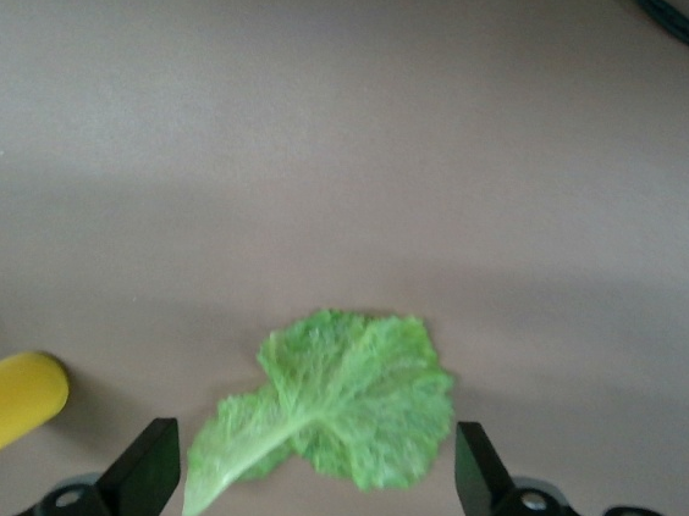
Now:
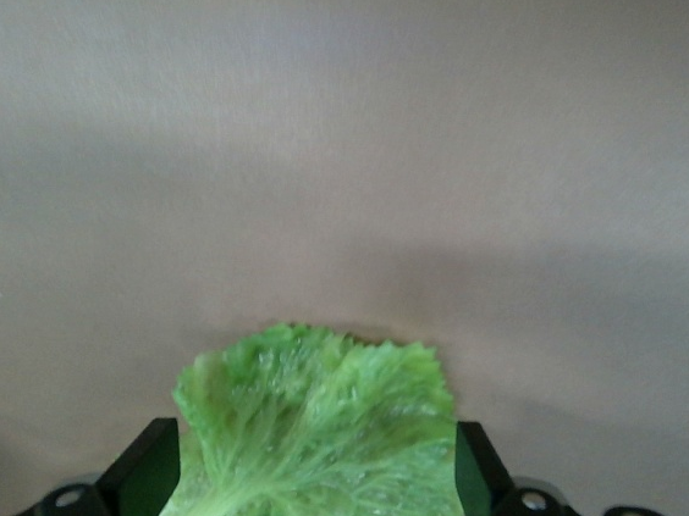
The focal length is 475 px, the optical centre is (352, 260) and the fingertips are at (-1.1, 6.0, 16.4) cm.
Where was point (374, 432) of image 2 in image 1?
[386, 378]
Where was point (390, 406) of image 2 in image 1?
[396, 360]
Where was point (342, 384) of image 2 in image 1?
[366, 345]
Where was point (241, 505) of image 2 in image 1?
[301, 429]
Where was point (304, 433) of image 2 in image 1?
[342, 380]
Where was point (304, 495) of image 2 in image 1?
[343, 419]
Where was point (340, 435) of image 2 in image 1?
[365, 379]
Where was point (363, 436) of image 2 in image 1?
[379, 381]
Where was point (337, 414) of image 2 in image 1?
[363, 365]
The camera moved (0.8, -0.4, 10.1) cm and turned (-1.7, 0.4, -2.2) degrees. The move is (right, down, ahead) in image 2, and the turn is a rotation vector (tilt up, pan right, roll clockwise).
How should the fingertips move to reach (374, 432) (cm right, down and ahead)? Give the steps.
Same point in image 1: (386, 378)
Lens distortion: small
Without the rotation = (386, 378) rotated by (1.7, -0.4, 2.2) degrees = (378, 364)
Disparity in y = 364 - 432 = -68 px
Pixels from centre = 364 - 260 = 104 px
Depth = (focal length * move down - pixels from centre * move ahead) / disparity = (475 * (-0.4) - 104 * 10.1) / (-68) = (-190 - 1050.4) / (-68) = -1240.4 / (-68) = 18.2 cm
Right of the camera = (x - centre x) * depth / focal length = (374 - 352) * 18.2 / 475 = 0.8 cm
Down from the camera = (y - centre y) * depth / focal length = (432 - 260) * 18.2 / 475 = 6.6 cm
From the fingertips = (right, down, depth) - fingertips = (0.8, 6.6, 18.2) - (-1.1, 6.0, 16.4) = (1.9, 0.6, 1.8) cm
Is that point where the fingertips would close? no
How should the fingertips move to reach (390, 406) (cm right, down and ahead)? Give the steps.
Same point in image 1: (396, 360)
Lens distortion: small
Without the rotation = (396, 360) rotated by (1.7, -0.4, 2.2) degrees = (389, 347)
Disparity in y = 347 - 406 = -59 px
Pixels from centre = 347 - 260 = 87 px
Depth = (focal length * move down - pixels from centre * move ahead) / disparity = (475 * (-0.4) - 87 * 10.1) / (-59) = (-190 - 878.7) / (-59) = -1068.7 / (-59) = 18.1 cm
Right of the camera = (x - centre x) * depth / focal length = (390 - 352) * 18.1 / 475 = 1.4 cm
Down from the camera = (y - centre y) * depth / focal length = (406 - 260) * 18.1 / 475 = 5.6 cm
From the fingertips = (right, down, depth) - fingertips = (1.4, 5.6, 18.1) - (-1.1, 6.0, 16.4) = (2.5, -0.4, 1.7) cm
Is that point where the fingertips would close? no
